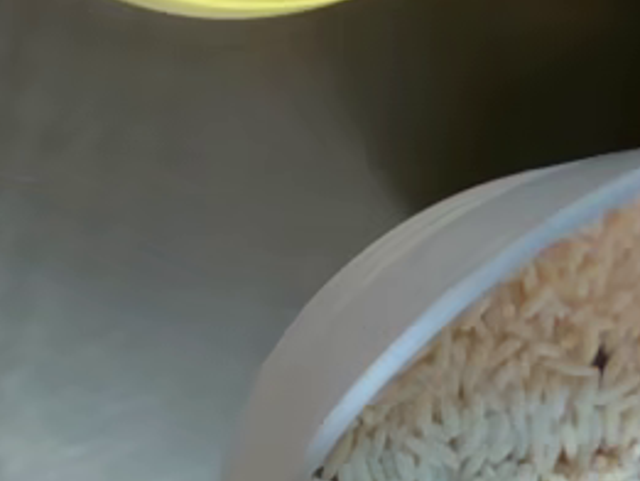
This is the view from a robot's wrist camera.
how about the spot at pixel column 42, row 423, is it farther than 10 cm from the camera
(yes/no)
Yes.
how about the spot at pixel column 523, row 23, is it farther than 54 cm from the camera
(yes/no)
No.
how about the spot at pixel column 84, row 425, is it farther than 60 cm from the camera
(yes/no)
No.
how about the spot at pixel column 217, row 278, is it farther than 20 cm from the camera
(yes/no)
Yes.
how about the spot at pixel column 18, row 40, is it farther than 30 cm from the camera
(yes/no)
No.
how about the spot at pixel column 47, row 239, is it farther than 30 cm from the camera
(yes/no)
No.
